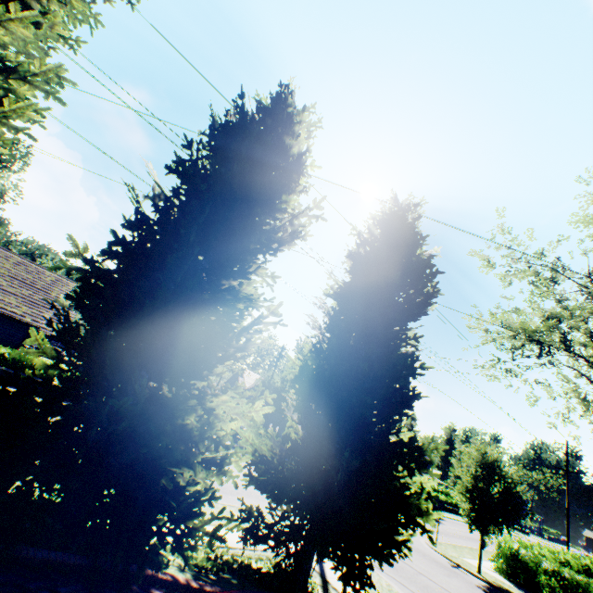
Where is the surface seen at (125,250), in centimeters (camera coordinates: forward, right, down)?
(500, -288, -77)

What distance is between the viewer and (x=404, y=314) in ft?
30.5

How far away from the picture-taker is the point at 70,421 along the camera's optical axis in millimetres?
4695

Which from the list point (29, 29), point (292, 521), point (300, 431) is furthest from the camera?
point (300, 431)

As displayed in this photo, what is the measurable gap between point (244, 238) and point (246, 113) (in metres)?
3.07

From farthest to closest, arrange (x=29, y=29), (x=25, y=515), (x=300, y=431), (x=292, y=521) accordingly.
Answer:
(x=300, y=431), (x=292, y=521), (x=29, y=29), (x=25, y=515)

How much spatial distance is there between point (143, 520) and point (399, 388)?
19.9ft

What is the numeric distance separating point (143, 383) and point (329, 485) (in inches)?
205

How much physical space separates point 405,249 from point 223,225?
630 centimetres

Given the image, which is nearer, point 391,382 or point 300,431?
point 391,382

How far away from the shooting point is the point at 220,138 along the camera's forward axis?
21.5 ft

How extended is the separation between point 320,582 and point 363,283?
8424 millimetres

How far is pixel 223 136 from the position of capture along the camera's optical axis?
6578mm

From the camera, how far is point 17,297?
20344 millimetres

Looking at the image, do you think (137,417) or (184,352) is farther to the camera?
(184,352)

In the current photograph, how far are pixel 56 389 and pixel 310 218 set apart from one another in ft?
20.1

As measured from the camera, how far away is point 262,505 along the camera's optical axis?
1286cm

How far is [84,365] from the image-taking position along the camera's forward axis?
5102mm

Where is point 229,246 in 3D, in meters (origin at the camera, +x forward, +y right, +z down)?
(6.71, -1.52, -1.12)

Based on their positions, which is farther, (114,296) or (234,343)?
(234,343)

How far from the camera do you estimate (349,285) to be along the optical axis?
352 inches

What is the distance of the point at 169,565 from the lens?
4.43 meters

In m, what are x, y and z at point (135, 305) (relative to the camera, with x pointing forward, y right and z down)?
(5.02, -2.72, 0.15)
